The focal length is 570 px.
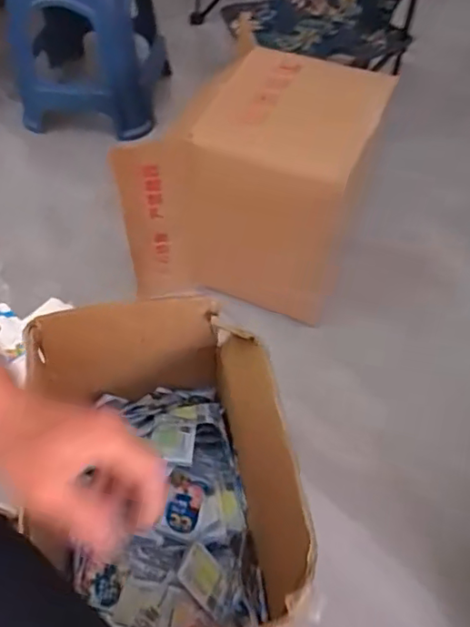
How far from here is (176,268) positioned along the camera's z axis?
1.088 meters

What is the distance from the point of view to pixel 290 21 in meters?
1.325

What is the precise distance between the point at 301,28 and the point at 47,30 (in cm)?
74.3

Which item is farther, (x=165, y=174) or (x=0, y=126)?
(x=0, y=126)

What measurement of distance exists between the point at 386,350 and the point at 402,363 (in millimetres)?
37

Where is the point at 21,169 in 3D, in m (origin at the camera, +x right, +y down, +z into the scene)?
(-0.531, -0.357, 1.367)

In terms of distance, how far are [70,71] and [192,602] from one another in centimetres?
146.6

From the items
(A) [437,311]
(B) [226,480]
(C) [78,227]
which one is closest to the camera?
(B) [226,480]

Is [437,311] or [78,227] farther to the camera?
[78,227]

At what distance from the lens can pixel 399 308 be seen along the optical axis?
1181 mm

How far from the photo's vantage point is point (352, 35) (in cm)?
127.3

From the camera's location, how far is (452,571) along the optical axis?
0.883 meters

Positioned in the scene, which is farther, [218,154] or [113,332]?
[218,154]

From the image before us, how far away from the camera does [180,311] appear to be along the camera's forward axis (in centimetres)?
71.3

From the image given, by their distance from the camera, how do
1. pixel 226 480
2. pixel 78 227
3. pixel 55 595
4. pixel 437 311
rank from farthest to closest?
1. pixel 78 227
2. pixel 437 311
3. pixel 226 480
4. pixel 55 595

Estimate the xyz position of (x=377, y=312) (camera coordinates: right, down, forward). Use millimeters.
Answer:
(283, -1, 1172)

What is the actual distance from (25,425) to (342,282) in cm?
91.9

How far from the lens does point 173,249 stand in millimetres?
1052

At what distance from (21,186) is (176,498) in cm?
90.3

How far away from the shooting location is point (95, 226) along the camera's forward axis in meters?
1.308

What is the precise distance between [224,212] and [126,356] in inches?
12.81

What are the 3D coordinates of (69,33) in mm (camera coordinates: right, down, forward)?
(-466, -787, 1566)

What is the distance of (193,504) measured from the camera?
2.684ft
